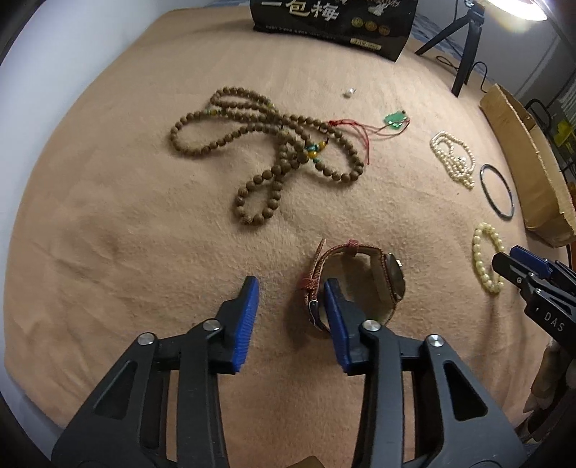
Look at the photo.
Q1. Find the distance between the surface at 412,71 and the camera. Give it in centimeters. Roughly is fine. Answer in JSON.
A1. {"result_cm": 24}

Q2. What's nearer the camera in this picture, the surface at 312,61 or the surface at 375,165? Answer in JSON.
A2. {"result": "surface at 375,165"}

Q3. Which of these is closer to the viewer: the surface at 378,206 or the surface at 336,120? Answer in JSON.
A3. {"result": "surface at 378,206"}

Q4. If you measured straight from the surface at 375,165 to the surface at 412,71 with a ruler, what would you get in centimeters? Roughly is fine. Answer in JSON.
A4. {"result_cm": 24}

Q5. How far away does the surface at 122,306 sit from the point where this was shot in centimeters? Roughly is fine. Answer in JSON.
A5. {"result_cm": 11}

